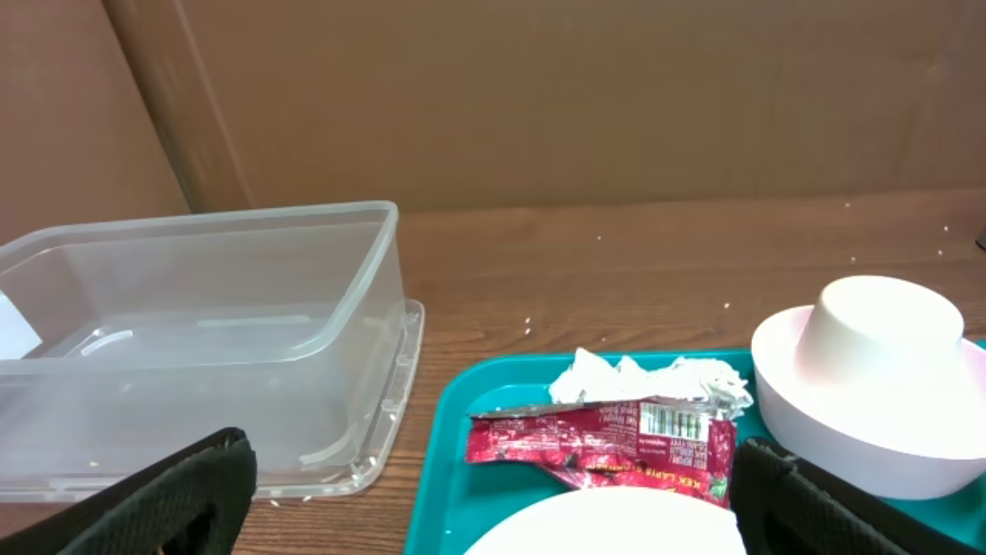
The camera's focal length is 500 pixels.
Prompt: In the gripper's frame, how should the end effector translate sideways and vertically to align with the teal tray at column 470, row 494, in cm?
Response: Left 1.3 cm, down 15.7 cm

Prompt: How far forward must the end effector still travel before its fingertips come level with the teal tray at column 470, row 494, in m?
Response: Around 0.126 m

